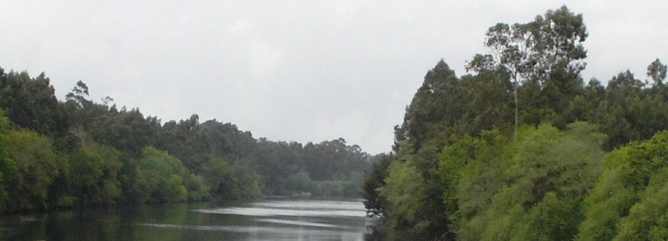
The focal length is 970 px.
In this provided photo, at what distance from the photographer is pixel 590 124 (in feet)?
209

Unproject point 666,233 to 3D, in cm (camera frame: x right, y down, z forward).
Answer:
(1501, 509, 4309)

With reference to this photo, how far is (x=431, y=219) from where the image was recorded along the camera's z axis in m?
78.6

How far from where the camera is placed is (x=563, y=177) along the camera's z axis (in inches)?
2243

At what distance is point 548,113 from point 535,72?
465cm

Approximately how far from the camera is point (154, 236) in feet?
240

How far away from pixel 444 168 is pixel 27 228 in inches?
1249

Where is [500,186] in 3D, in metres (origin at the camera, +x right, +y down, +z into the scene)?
(11.01, 4.33, 63.69)

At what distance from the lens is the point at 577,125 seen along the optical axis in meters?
61.0

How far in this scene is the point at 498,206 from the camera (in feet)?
203

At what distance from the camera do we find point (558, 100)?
7457 centimetres

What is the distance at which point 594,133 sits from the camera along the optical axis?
200 feet

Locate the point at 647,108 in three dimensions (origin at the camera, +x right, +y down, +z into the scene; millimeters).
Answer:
(24855, -927, 76261)

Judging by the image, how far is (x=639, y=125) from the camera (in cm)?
7550
